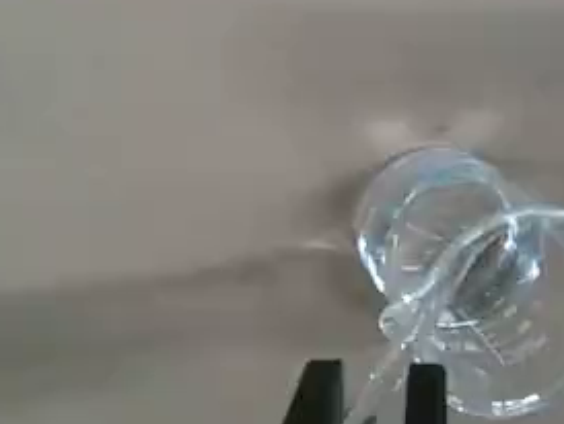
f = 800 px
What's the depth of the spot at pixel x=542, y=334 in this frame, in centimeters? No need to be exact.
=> 25 centimeters.
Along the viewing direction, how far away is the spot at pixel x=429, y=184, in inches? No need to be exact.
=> 10 inches.
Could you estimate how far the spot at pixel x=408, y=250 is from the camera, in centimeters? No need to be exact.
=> 25 centimeters.
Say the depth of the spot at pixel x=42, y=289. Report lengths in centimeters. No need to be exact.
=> 25 centimeters.
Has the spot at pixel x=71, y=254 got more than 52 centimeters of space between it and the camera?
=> No.
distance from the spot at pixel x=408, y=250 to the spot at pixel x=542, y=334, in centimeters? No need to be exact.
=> 5 centimeters.
